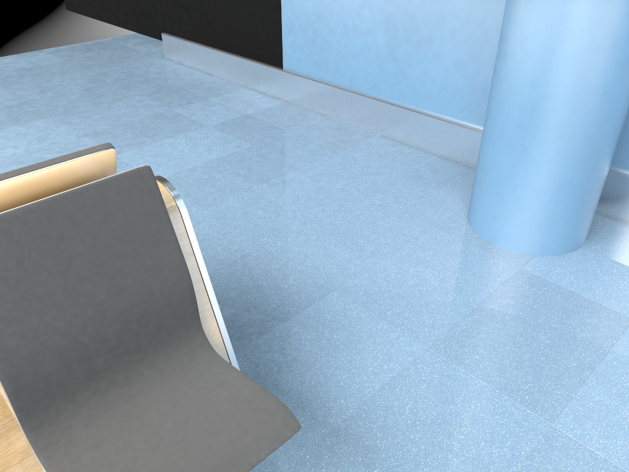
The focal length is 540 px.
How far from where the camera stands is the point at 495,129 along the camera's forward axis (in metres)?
2.47

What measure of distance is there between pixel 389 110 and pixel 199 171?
53.0 inches

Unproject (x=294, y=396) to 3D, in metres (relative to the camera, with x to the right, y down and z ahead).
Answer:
(-0.07, 0.55, 1.88)

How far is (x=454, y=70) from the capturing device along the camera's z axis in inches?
129

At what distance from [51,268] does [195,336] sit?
17.4 inches

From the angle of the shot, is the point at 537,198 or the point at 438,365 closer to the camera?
the point at 438,365

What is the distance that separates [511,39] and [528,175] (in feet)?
1.92

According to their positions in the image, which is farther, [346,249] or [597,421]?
[346,249]

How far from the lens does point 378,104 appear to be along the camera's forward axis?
376 cm

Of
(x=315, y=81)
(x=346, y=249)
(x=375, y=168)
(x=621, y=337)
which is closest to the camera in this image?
(x=621, y=337)

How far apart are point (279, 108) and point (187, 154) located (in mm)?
1037

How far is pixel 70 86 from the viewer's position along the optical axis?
4.76 meters

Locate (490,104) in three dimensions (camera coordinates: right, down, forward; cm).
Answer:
(81, -61, 251)

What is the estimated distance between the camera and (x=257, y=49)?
5.02 meters

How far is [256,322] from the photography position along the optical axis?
220cm

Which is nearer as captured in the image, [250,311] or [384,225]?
[250,311]

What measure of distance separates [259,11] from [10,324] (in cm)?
424

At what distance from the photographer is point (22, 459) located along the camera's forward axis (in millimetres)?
1279

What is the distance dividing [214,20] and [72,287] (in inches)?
183

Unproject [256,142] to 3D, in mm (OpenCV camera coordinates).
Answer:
(-397, -637, 3730)

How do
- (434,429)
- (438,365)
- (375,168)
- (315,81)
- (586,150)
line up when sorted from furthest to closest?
(315,81) > (375,168) > (586,150) > (438,365) > (434,429)

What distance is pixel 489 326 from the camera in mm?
2185

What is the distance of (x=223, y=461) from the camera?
1213 millimetres
